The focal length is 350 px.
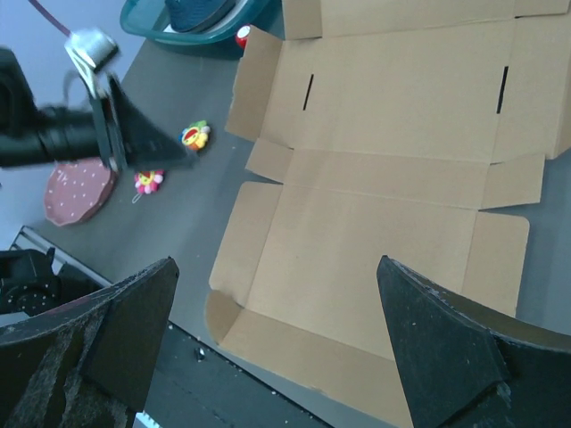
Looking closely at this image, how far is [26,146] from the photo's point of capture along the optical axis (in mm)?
356

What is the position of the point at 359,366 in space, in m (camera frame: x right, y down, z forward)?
(0.081, 0.164, 0.381)

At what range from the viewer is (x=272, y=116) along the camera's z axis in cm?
56.1

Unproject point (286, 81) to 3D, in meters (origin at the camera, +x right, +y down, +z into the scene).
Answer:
(0.002, -0.223, 0.573)

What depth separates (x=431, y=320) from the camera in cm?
9.8

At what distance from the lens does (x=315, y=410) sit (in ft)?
1.26

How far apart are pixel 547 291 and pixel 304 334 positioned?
255 millimetres

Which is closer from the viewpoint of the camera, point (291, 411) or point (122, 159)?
point (122, 159)

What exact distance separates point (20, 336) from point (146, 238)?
0.55 m

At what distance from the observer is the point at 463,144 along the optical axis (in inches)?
16.39

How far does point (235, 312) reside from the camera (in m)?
0.47

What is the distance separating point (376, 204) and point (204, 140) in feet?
1.03

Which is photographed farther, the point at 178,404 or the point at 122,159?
the point at 178,404

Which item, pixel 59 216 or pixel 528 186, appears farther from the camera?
pixel 59 216

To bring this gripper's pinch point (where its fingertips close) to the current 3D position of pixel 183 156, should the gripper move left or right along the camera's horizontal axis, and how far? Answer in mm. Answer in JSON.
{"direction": "left", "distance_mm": 110}

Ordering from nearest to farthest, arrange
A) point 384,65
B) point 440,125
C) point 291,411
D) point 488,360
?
point 488,360
point 291,411
point 440,125
point 384,65

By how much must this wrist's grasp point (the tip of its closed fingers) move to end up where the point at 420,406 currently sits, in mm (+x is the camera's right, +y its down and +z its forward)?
(45, 37, -44)

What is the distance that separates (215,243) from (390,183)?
10.41 inches

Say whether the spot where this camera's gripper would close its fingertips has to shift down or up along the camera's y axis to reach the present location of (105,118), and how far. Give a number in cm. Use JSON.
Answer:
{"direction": "up", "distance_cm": 12.4}

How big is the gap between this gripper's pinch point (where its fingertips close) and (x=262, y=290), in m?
0.32

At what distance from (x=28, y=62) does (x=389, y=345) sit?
81.6 centimetres

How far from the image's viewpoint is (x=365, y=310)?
1.308 feet

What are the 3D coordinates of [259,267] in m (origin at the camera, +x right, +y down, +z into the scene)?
(-0.036, 0.068, 0.477)

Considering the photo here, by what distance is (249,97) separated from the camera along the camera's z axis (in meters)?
0.56

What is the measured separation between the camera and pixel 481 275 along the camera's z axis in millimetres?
362

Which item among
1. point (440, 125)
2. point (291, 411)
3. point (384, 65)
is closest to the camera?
point (291, 411)
